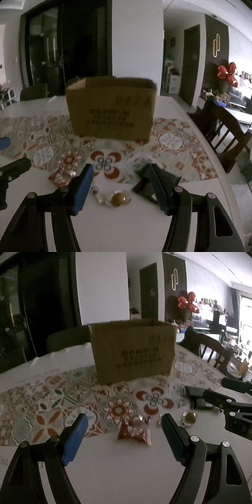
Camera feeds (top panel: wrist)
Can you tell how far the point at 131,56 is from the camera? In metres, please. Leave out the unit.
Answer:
1.219
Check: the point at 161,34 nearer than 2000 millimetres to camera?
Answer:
Yes
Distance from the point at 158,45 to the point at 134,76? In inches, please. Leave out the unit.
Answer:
19.1
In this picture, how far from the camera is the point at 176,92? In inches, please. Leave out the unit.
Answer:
129.3
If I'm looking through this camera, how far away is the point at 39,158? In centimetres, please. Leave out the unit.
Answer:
25.9
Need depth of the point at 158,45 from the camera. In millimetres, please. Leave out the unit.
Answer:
1133
